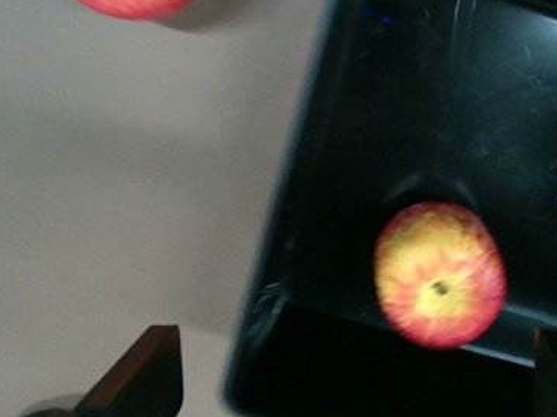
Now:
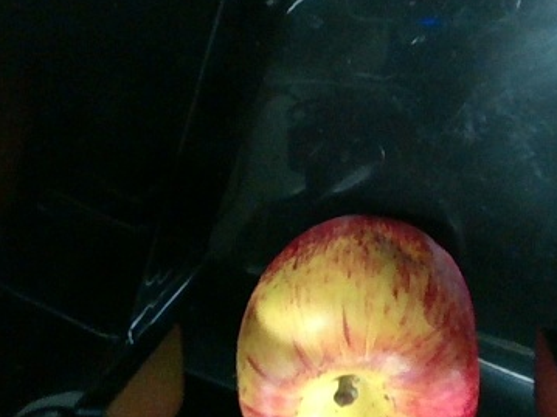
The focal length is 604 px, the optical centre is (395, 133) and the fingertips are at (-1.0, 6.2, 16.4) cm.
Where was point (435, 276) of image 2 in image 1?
[478, 228]
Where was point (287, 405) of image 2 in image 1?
[412, 298]
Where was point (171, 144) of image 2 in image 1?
[311, 170]
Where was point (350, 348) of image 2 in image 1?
[444, 264]
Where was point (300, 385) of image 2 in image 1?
[419, 287]
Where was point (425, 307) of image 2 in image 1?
[478, 242]
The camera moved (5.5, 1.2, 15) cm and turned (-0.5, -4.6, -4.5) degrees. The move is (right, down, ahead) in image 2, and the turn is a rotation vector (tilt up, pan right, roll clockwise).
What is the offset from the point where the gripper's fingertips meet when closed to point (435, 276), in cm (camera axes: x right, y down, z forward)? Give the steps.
Same point in image 1: (478, 228)
Lens distortion: small
With the camera's turn undone = (478, 228) rotated by (0.5, 4.6, 4.5) degrees = (520, 232)
Parallax in x = 520 - 435 = 85 px
Pixels from centre = 520 - 395 = 125 px
Depth = (focal length * move right - pixels from centre * move ahead) / parallax = (604 * 5.5 - 125 * 15) / 85 = (3322 - 1875) / 85 = 1447 / 85 = 17.0 cm
Right of the camera = (x - centre x) * depth / focal length = (435 - 395) * 17.0 / 604 = 1.1 cm
Down from the camera = (y - centre y) * depth / focal length = (276 - 133) * 17.0 / 604 = 4.0 cm
From the fingertips = (right, down, depth) - fingertips = (1.1, 4.0, 17.0) - (-1.0, 6.2, 16.4) = (2.1, -2.2, 0.6) cm
If I closed now, would that point be between the fingertips? no
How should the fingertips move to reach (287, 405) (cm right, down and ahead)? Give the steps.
Same point in image 1: (412, 298)
Lens distortion: small
With the camera's turn undone = (412, 298) rotated by (0.5, 4.6, 4.5) degrees = (448, 296)
Parallax in x = 448 - 287 = 161 px
Pixels from centre = 448 - 395 = 53 px
Depth = (focal length * move right - pixels from centre * move ahead) / parallax = (604 * 5.5 - 53 * 15) / 161 = (3322 - 795) / 161 = 2527 / 161 = 15.7 cm
Right of the camera = (x - centre x) * depth / focal length = (287 - 395) * 15.7 / 604 = -2.8 cm
Down from the camera = (y - centre y) * depth / focal length = (405 - 133) * 15.7 / 604 = 7.1 cm
From the fingertips = (right, down, depth) - fingertips = (-2.8, 7.1, 15.7) - (-1.0, 6.2, 16.4) = (-1.8, 0.9, -0.7) cm
If I closed now, would that point be between the fingertips? yes
